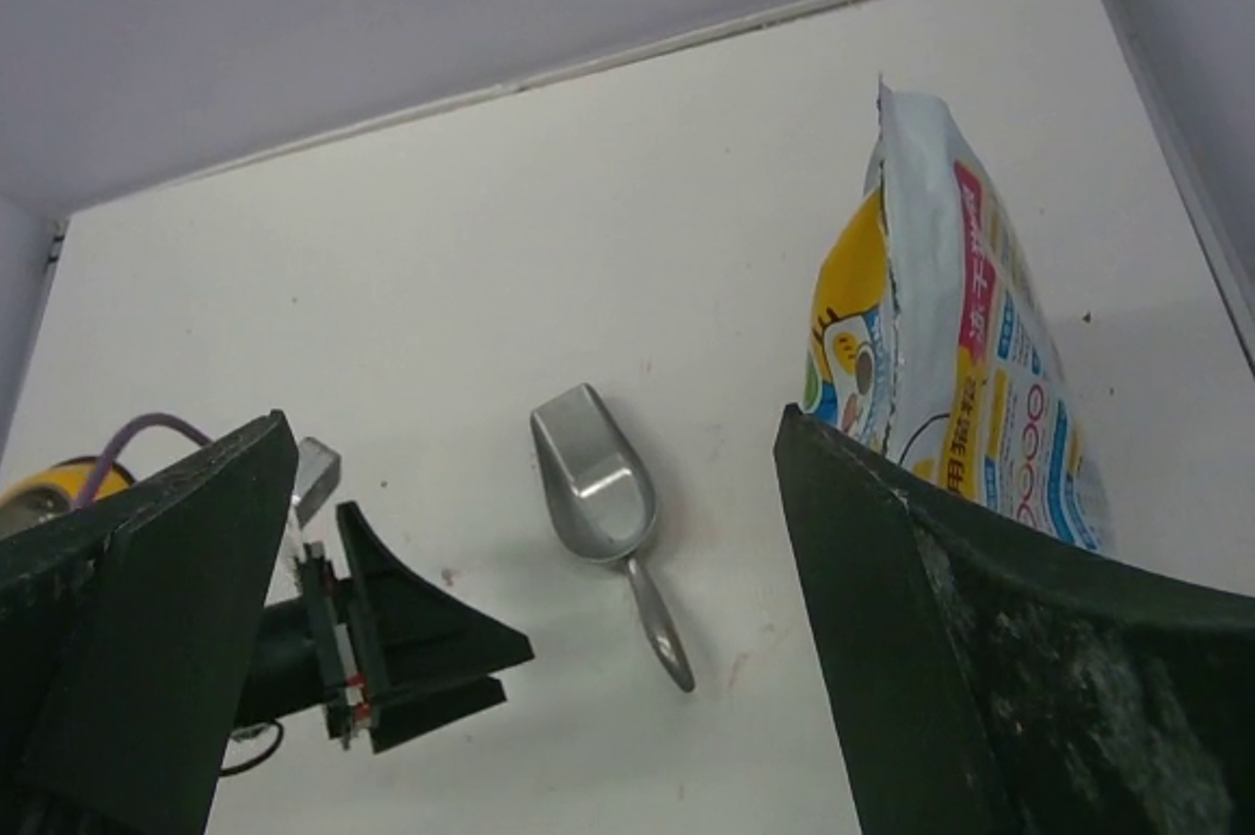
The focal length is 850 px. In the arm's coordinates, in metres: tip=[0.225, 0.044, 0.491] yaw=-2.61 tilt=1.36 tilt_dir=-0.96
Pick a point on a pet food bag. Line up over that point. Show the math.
Pet food bag: at (935, 368)
Where the gripper would land: (812, 666)
Offset right in the image ≈ 0.087 m
Offset up in the image ≈ 0.085 m
Image right, in the arm's axes = (cos(yaw), sin(yaw)) = (cos(-2.61), sin(-2.61)) = (-0.862, -0.507)
Image up, in the arm's axes = (-sin(yaw), cos(yaw)) = (0.507, -0.862)
Move = offset right × image right + offset up × image up = 0.087 × (-0.862, -0.507) + 0.085 × (0.507, -0.862) = (-0.032, -0.117) m
Target = tip + move = (0.225, 0.044) + (-0.032, -0.117) = (0.193, -0.073) m
Distance to move = √((-0.032)² + (-0.117)²) = 0.121 m
Lined up already (within 0.02 m)? 0.121 ≥ 0.02, so no
